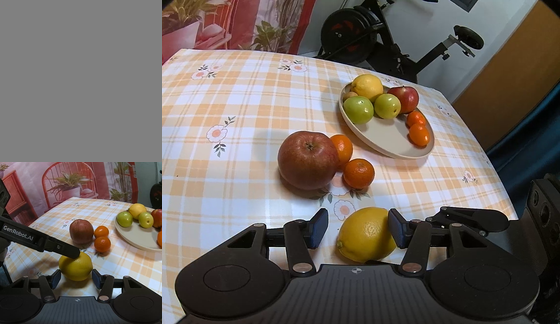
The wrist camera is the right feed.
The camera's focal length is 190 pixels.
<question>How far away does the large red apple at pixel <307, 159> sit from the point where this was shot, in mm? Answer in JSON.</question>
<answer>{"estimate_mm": 170}</answer>
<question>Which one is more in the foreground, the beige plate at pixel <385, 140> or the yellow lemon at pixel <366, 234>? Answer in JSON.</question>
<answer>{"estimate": "yellow lemon"}</answer>
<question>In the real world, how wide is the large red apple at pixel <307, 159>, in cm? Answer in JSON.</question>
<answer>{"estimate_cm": 6.4}</answer>
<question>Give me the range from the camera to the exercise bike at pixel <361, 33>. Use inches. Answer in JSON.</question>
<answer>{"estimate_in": 40.3}</answer>
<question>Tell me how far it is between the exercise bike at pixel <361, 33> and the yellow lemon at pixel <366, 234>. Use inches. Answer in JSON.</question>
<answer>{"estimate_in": 52.0}</answer>
